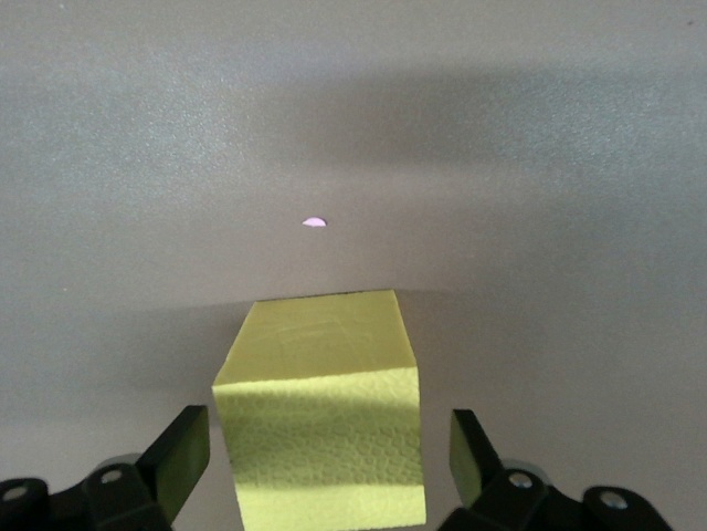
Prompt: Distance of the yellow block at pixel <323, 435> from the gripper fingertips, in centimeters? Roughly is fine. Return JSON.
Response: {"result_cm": 4}

